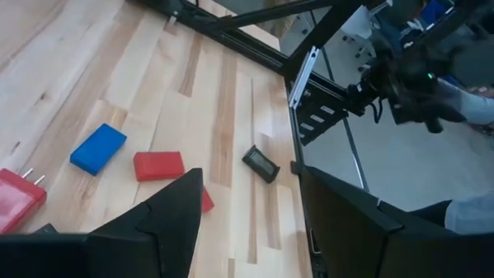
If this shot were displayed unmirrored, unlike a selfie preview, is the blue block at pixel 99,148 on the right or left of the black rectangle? Left
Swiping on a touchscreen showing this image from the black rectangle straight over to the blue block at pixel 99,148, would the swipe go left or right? Left
